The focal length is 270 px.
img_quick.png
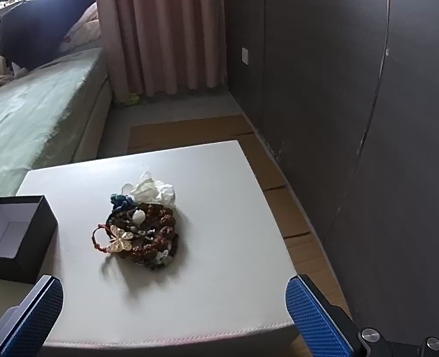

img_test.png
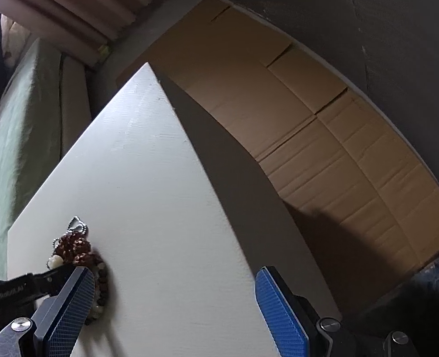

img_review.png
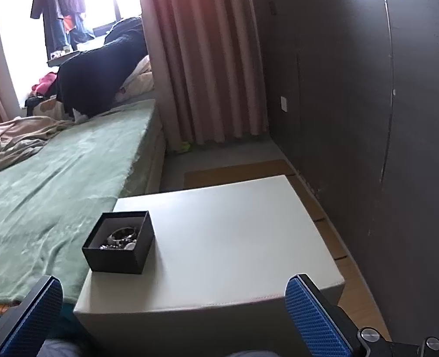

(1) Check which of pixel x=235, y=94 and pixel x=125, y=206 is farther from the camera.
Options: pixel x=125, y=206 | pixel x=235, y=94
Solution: pixel x=235, y=94
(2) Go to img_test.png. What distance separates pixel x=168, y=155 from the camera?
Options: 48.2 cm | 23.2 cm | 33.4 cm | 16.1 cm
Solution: 23.2 cm
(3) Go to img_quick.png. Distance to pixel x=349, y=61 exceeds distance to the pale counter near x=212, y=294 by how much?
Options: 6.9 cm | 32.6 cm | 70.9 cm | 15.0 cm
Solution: 32.6 cm
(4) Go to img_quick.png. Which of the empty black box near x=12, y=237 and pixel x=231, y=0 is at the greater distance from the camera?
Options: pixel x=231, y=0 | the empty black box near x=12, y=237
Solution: pixel x=231, y=0
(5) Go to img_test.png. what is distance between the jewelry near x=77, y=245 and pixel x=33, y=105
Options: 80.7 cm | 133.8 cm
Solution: 80.7 cm
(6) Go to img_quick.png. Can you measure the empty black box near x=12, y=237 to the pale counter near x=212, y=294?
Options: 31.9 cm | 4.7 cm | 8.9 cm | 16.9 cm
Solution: 31.9 cm
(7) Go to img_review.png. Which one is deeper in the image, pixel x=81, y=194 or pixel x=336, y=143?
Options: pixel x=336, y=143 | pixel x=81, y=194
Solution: pixel x=336, y=143
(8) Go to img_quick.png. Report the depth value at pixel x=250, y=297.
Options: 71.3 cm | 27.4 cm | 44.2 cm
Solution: 27.4 cm
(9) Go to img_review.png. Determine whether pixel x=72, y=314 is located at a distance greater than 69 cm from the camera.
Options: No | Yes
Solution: No
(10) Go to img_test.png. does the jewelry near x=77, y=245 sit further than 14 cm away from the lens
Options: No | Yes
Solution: Yes
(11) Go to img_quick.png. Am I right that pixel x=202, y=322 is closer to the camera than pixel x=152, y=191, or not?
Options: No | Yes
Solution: Yes
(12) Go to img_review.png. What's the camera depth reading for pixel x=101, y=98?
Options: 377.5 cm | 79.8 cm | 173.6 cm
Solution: 173.6 cm
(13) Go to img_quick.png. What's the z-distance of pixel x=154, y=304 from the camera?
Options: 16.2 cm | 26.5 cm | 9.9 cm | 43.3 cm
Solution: 26.5 cm
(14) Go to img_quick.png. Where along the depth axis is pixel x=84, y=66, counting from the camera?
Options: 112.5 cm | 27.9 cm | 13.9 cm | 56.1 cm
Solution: 112.5 cm
